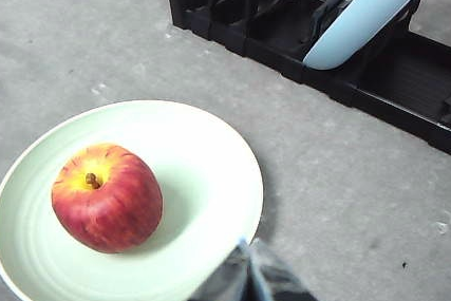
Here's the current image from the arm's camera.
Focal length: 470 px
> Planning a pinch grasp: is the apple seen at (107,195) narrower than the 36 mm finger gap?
No.
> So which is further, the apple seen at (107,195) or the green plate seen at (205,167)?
The green plate is the farther one.
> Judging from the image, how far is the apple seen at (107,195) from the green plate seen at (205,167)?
It comes to 114 mm.
